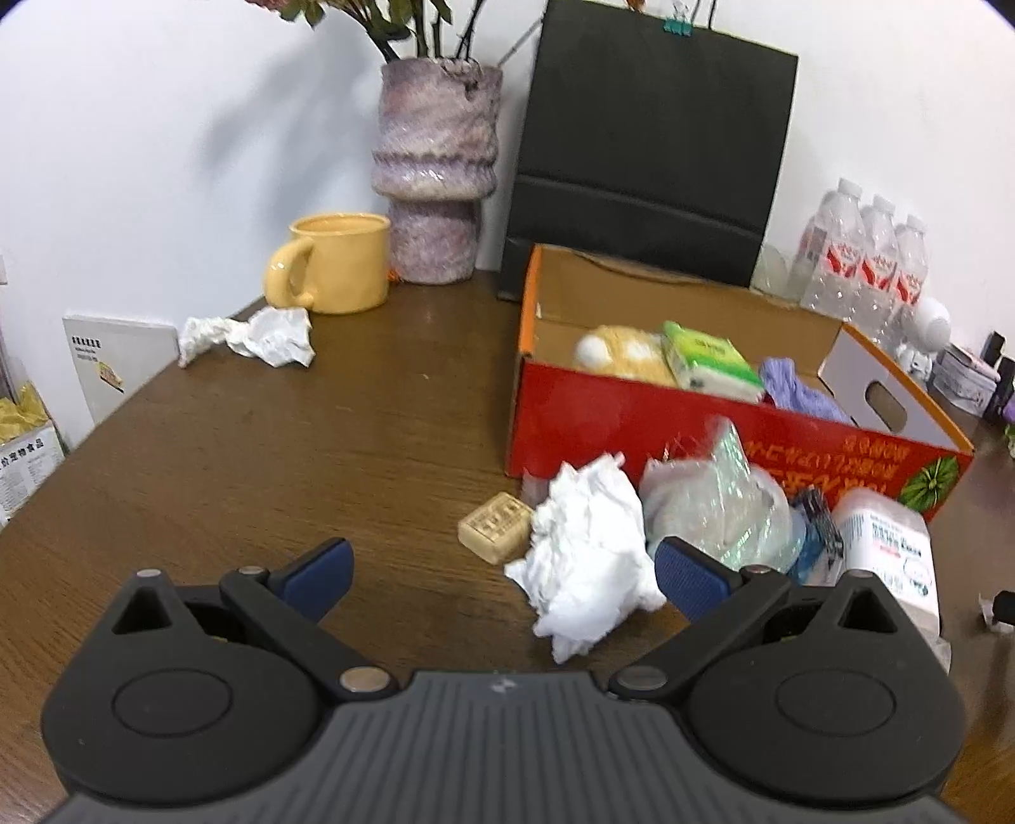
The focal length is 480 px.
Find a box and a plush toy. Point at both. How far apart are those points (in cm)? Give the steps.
Box: pixel (602, 411), depth ≈ 21.6 cm
Plush toy: pixel (618, 351), depth ≈ 26.9 cm
Difference in the image plane ≈ 4.2 cm
Depth difference = 26.9 − 21.6 = 5.3 cm
Distance = √(difference in the image plane² + depth difference²) = √(4.2² + 5.3²) = 6.8 cm
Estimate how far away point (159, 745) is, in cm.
3.5
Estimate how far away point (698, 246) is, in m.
0.42
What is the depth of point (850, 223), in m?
0.42
